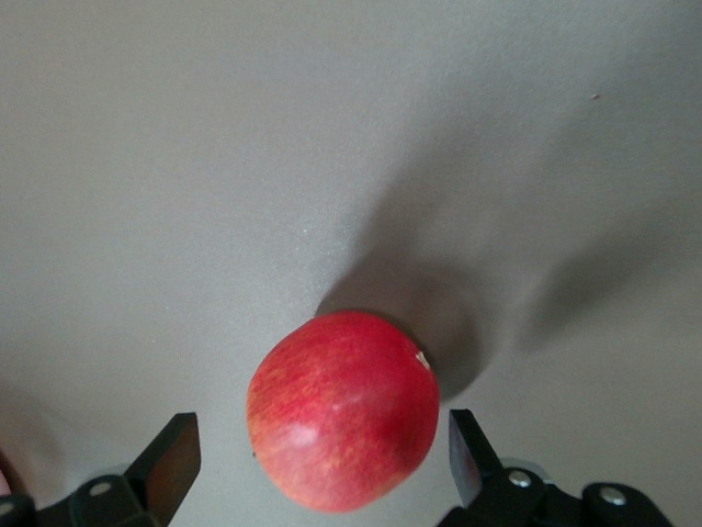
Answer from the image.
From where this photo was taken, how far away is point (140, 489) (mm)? Approx. 111 millimeters.
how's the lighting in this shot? a bit dim, with soft shadows
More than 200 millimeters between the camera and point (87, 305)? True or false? True.
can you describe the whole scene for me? a shiny red apple with some yellowish streaks rests on a plain light grey surface, casting soft shadows up and to the right. two black gripper fingers with silver screws come in from the bottom on either side of it. a bit of something pinkish is just peeking in at the lower left edge.
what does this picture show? a red apple sits on a plain grey surface between the two black fingers of a gripper.
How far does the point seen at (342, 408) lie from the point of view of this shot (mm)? Approx. 136 millimeters.
